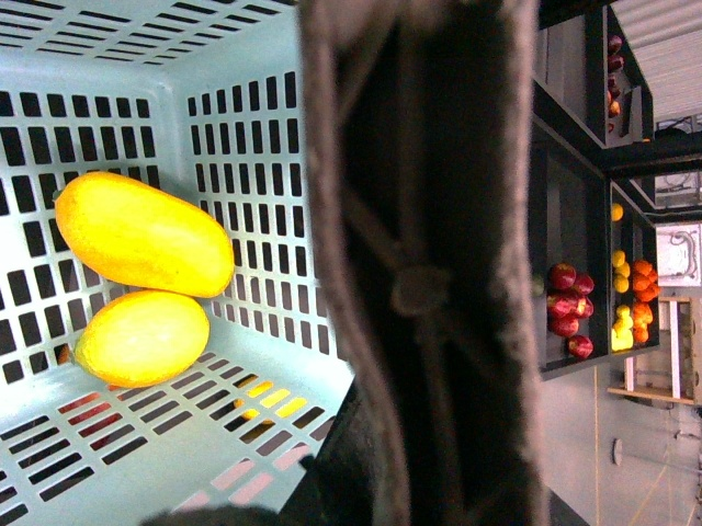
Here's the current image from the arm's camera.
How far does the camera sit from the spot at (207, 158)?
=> The spot at (207, 158) sits about 306 millimeters away.
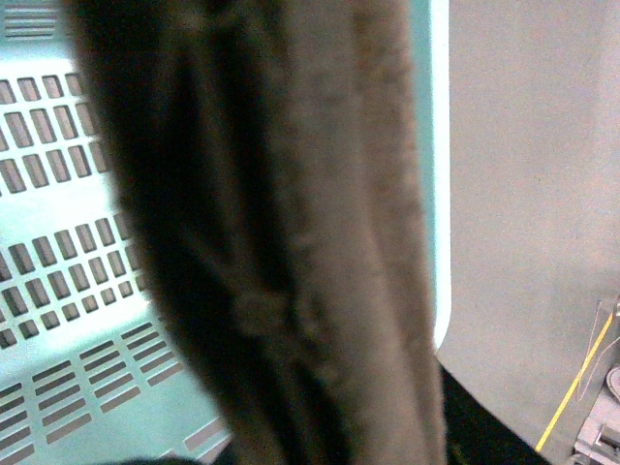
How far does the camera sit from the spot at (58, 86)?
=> The spot at (58, 86) sits about 259 millimeters away.
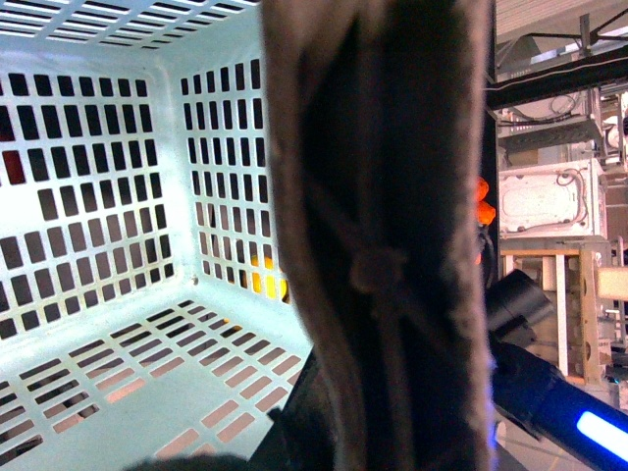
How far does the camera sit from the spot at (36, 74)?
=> The spot at (36, 74) sits about 255 millimeters away.
